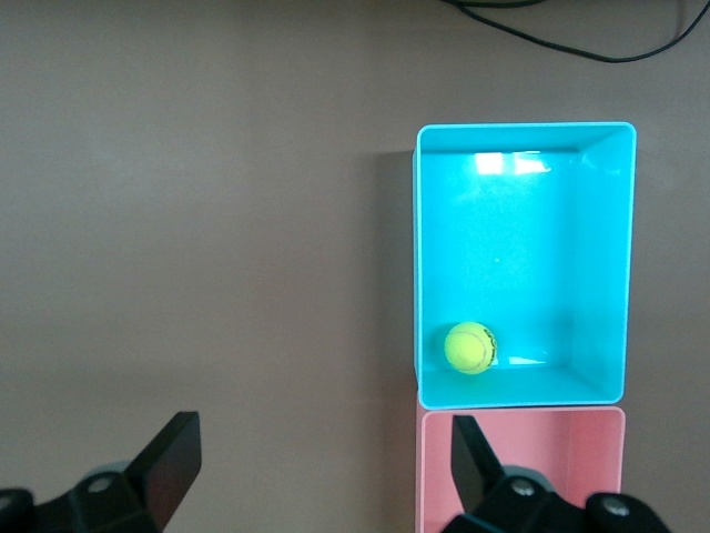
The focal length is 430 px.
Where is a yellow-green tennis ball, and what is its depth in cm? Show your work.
Location: (468, 347)
Opposite edges: (444, 348), (496, 348)
Span in pixels = 496 - 444 = 52 px
True span ≈ 6.5 cm
Distance = focal length × true span / span in pixels = 430 × 6.5 / 52 = 53.8 cm
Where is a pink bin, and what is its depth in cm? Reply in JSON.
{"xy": [533, 428], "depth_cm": 60.4}
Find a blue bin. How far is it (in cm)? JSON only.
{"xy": [520, 133], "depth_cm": 49.7}
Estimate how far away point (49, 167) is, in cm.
55.6
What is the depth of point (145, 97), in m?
0.550
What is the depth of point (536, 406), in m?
0.503
